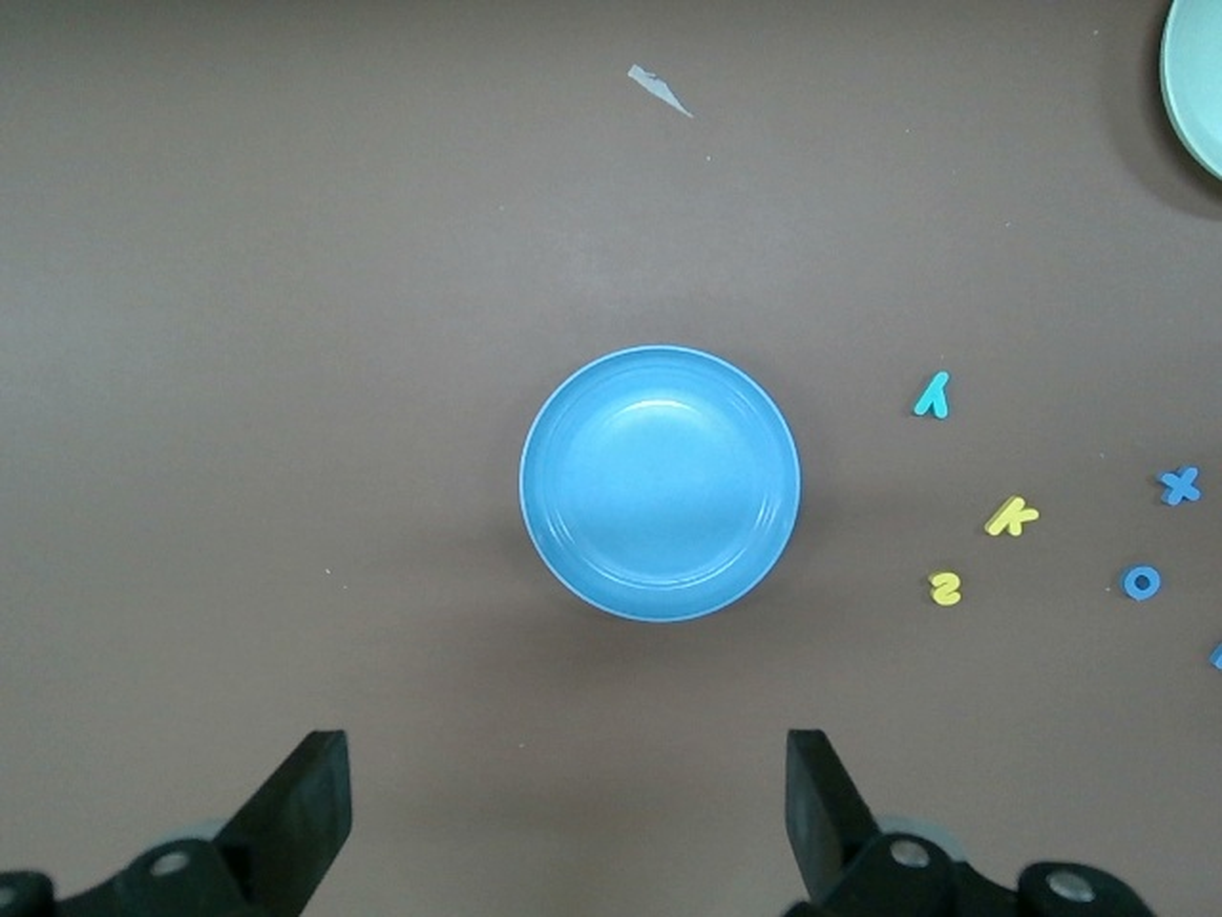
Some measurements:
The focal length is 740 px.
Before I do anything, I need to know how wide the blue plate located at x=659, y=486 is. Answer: 197 mm.
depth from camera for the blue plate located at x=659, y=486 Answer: 542 mm.
